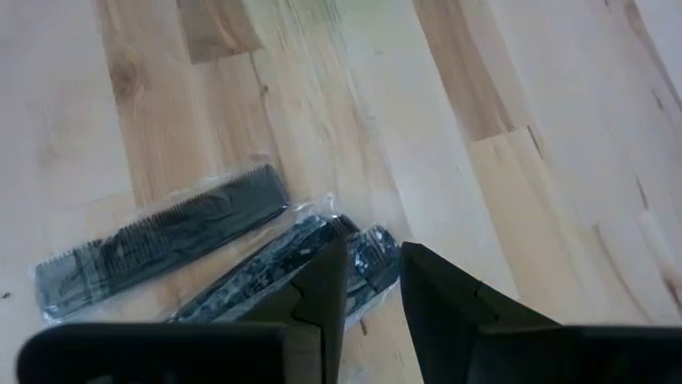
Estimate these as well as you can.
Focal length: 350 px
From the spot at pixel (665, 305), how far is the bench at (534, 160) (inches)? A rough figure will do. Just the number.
4
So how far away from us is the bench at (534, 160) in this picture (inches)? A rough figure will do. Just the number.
7
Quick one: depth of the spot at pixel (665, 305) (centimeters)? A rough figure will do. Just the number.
18
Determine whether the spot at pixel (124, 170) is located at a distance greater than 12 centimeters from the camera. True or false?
true
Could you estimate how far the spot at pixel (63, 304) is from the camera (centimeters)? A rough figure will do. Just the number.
16
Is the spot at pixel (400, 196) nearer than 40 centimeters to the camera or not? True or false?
true
